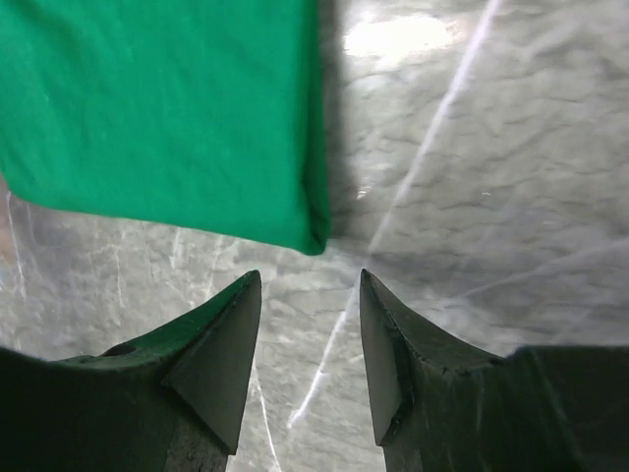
What's the range from the camera to pixel (x=450, y=135), in cm?
Answer: about 13.2 cm
How far are pixel (x=249, y=171) and pixel (x=26, y=53) from each other, in cm?
Answer: about 13.3 cm
between pixel (x=249, y=171) and pixel (x=26, y=53) which is further from camera
Answer: pixel (x=26, y=53)
Depth of pixel (x=611, y=176) from the viewer, in cm?
Answer: about 11.4 cm
Depth reading at pixel (x=521, y=48), in cm?
Answer: about 11.4 cm
Checking: how far is pixel (x=350, y=139) from my camera right now, in cm?
Answer: about 15.0 cm
dist pixel (x=450, y=135) to pixel (x=521, y=48), in cm?
Answer: about 3.2 cm
